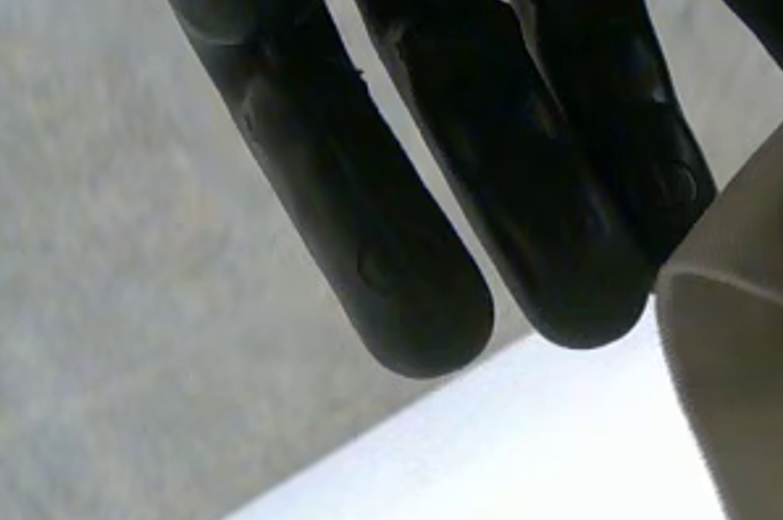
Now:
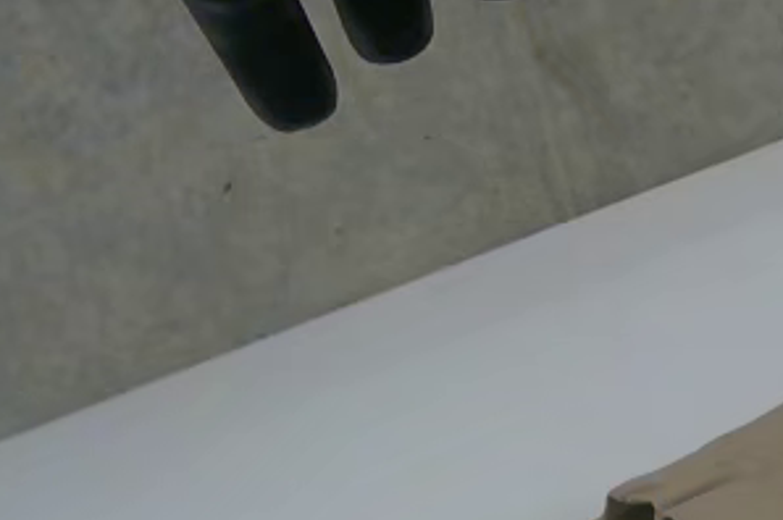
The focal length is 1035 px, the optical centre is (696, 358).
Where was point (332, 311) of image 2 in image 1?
[467, 370]
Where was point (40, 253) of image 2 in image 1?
[218, 362]
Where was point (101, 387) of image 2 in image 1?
[284, 468]
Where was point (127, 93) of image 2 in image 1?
[269, 213]
